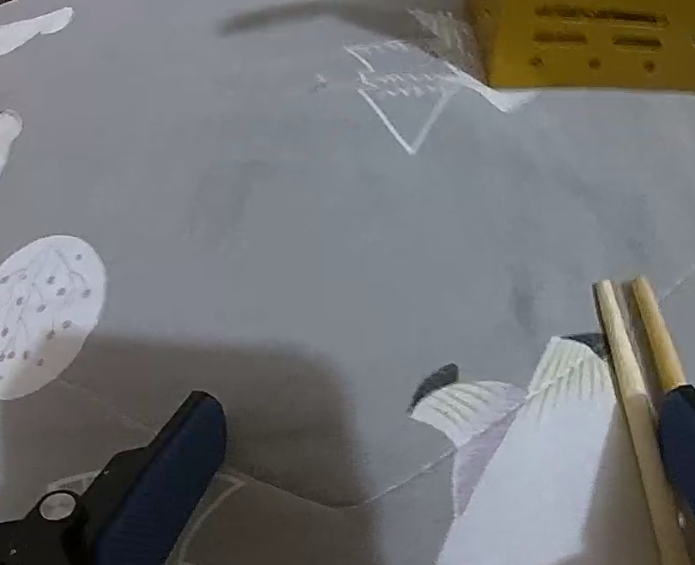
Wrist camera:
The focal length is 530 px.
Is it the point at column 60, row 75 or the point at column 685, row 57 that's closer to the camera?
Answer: The point at column 685, row 57
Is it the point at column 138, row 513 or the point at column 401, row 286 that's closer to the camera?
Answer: The point at column 138, row 513
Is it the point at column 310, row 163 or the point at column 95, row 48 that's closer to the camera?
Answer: The point at column 310, row 163
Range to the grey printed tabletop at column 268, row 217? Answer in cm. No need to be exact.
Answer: Around 15 centimetres
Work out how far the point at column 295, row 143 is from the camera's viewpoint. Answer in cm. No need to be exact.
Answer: Around 17 centimetres
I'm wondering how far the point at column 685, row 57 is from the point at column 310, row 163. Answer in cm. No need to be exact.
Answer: Around 14 centimetres
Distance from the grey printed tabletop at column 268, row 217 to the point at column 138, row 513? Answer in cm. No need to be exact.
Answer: Around 9 centimetres
